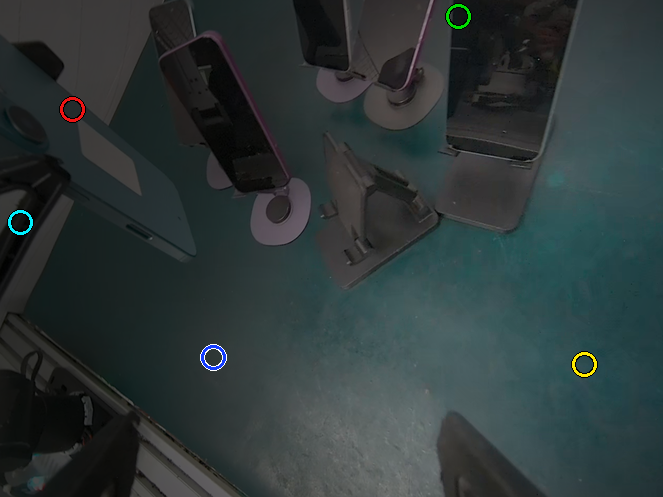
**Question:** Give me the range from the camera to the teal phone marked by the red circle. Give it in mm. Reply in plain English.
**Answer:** The teal phone marked by the red circle sits about 162 mm away.

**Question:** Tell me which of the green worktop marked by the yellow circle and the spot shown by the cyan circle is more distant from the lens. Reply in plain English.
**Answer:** The green worktop marked by the yellow circle is deeper.

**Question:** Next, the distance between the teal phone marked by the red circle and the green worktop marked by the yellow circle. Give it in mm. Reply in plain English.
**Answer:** My estimate is 360 mm.

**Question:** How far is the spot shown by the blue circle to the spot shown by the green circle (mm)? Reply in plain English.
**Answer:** Roughly 376 mm.

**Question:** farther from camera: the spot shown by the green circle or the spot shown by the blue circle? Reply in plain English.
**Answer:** I'd go with the spot shown by the blue circle.

